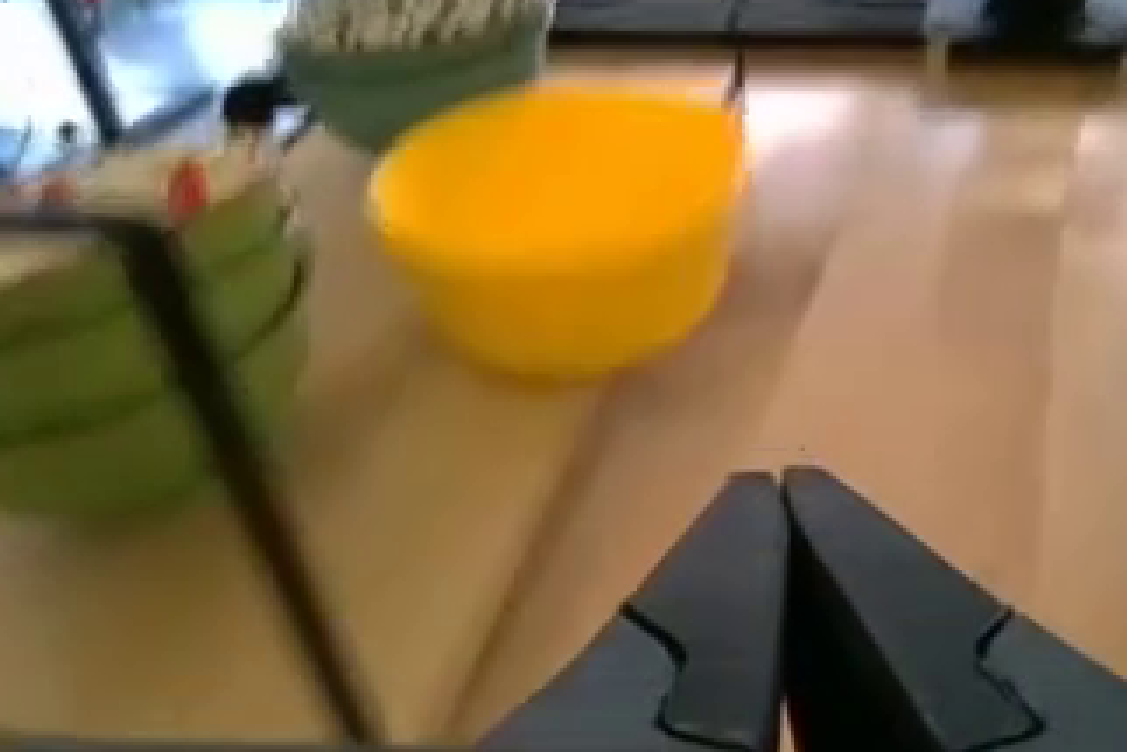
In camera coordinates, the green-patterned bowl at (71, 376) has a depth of 25.2 centimeters.
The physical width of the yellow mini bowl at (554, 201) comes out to 10.5 centimeters.
